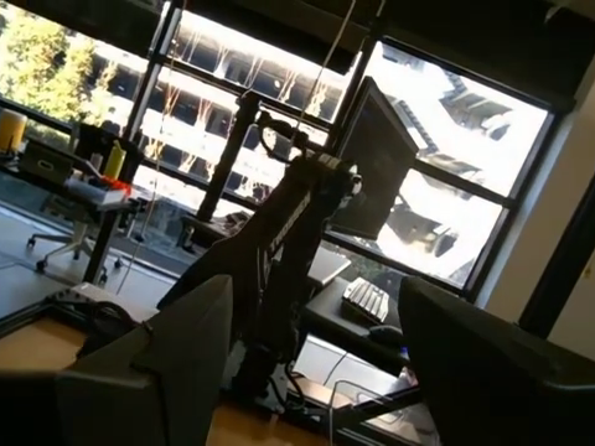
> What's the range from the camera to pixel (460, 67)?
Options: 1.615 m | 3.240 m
3.240 m
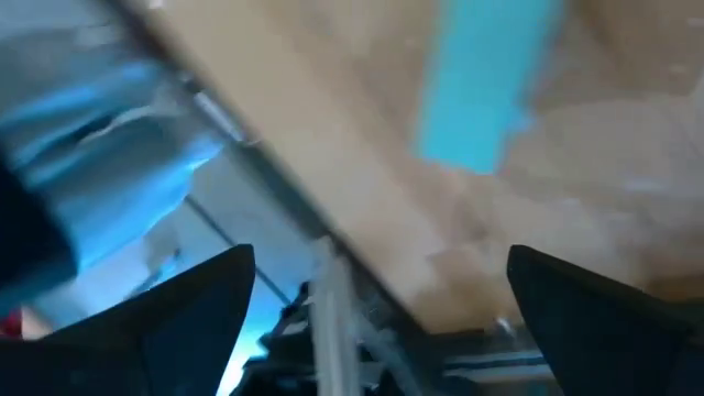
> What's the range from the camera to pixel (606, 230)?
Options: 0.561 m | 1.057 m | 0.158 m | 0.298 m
0.158 m
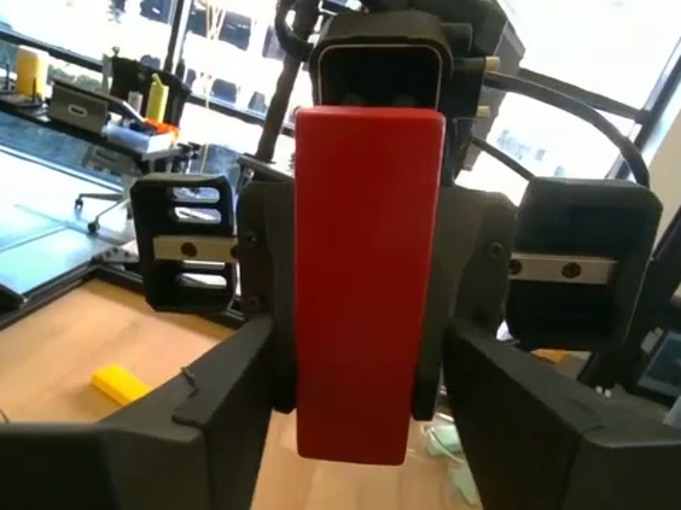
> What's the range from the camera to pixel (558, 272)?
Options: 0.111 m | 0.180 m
0.180 m
